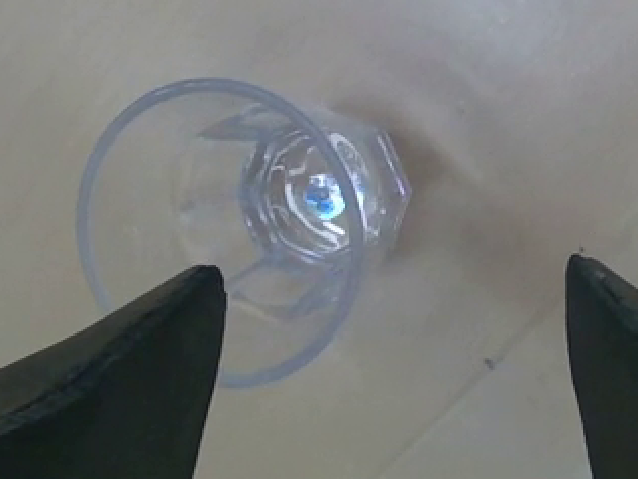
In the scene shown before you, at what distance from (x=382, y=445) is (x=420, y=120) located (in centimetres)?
9.7

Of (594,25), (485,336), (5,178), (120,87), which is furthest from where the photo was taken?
(5,178)

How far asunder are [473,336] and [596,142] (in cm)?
6.4

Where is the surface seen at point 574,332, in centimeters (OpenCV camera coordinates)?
(4.5, 1.7, 13.9)

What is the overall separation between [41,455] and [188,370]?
4.7cm

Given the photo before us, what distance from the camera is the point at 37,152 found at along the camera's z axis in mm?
265

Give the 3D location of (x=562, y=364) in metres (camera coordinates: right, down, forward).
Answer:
(0.067, 0.035, 0.217)

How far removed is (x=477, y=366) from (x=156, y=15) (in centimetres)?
14.0

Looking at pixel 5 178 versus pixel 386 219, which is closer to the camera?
pixel 386 219

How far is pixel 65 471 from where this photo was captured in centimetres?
8.9

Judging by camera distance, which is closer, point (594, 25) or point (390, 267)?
point (594, 25)

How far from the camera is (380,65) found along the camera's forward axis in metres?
0.219

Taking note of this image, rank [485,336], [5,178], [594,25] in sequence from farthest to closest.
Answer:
1. [5,178]
2. [485,336]
3. [594,25]

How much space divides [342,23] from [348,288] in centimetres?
7.6

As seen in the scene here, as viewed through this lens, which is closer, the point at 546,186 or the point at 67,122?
the point at 546,186

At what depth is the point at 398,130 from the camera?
221 millimetres

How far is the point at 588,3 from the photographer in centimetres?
19.6

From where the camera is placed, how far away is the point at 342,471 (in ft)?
0.812

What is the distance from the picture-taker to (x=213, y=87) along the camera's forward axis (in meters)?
0.239

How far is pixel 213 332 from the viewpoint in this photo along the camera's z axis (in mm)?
144

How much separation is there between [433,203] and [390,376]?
2.09 inches

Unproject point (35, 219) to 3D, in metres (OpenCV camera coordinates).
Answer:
(-0.090, -0.007, 0.270)

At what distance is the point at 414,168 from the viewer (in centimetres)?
22.2
